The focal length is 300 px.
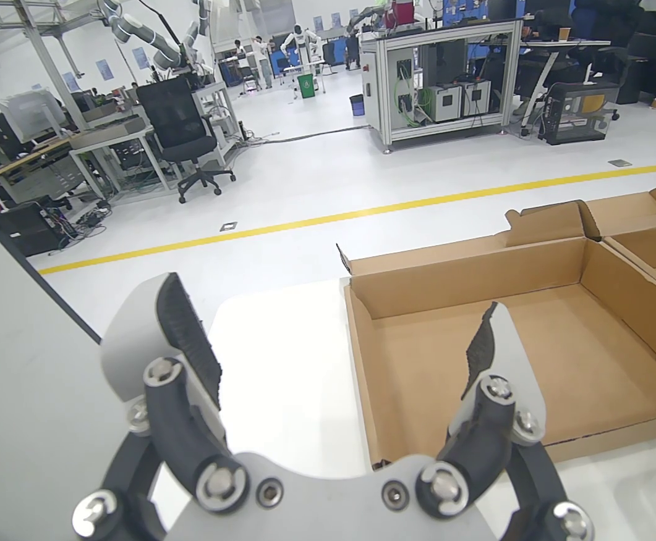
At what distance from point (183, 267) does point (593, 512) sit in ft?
7.084

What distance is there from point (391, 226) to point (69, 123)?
400.4cm

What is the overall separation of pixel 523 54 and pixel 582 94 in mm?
711

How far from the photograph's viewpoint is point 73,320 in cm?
50.0

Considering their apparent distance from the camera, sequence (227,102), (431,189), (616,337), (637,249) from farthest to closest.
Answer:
(227,102) → (431,189) → (637,249) → (616,337)

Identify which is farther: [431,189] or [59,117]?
[59,117]

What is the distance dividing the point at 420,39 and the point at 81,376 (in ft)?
10.139

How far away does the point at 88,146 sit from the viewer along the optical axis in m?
3.065

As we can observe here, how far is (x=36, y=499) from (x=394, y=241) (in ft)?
5.643

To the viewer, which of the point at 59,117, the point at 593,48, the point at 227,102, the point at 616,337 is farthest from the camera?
the point at 227,102

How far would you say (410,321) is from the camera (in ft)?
1.270

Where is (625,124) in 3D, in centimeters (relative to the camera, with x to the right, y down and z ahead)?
(283.2, -140.8, 262.3)

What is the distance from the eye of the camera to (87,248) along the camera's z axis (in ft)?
8.398

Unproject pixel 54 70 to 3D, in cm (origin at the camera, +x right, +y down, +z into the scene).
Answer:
(-294.8, -217.4, 305.5)

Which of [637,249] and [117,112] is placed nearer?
[637,249]

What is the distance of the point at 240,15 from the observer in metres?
5.280

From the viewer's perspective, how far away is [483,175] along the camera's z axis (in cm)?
225.0

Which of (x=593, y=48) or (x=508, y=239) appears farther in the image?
(x=593, y=48)

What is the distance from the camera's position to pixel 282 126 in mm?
4371

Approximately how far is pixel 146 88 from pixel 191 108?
39.7 centimetres

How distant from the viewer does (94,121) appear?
3.285 metres

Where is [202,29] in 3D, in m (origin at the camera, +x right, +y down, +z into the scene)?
(-1.609, -3.095, 3.793)

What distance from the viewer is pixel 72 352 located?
48.2 cm
